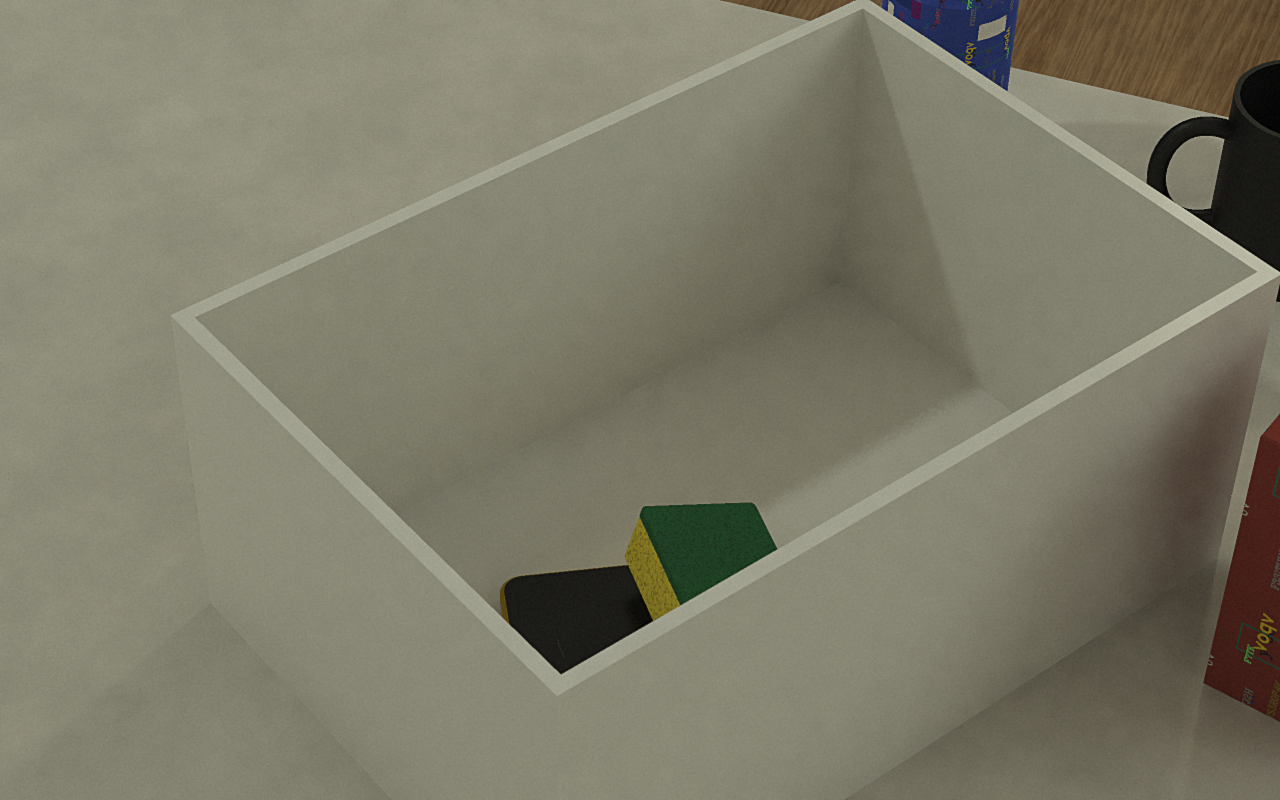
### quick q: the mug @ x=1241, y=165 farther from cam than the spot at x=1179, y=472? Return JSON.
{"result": true}

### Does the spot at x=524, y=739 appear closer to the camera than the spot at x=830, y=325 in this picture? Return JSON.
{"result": true}

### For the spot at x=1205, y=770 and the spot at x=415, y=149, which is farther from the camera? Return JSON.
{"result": "spot at x=415, y=149"}

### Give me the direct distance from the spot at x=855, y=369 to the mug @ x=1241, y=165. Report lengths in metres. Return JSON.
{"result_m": 0.2}

